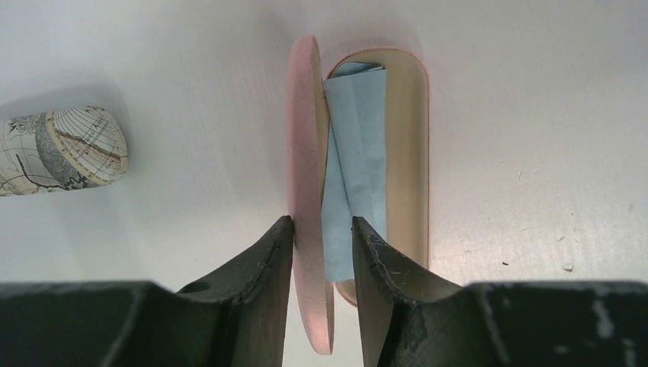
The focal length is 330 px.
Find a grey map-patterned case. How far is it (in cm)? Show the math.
Pixel: (63, 153)
Edge pixels: (56, 112), (65, 190)
Size in the image = sqrt((65 - 56)^2 + (190 - 112)^2) = 79 px
Physical size ≈ 5.8 cm
Distance from the camera = focal length * physical size / size in the image = 330 * 5.8 / 79 = 24.2 cm
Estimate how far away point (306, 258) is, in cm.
14.4
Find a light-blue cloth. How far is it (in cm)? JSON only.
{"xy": [354, 91], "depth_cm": 18.7}
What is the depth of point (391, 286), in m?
0.074
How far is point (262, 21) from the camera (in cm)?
21.3
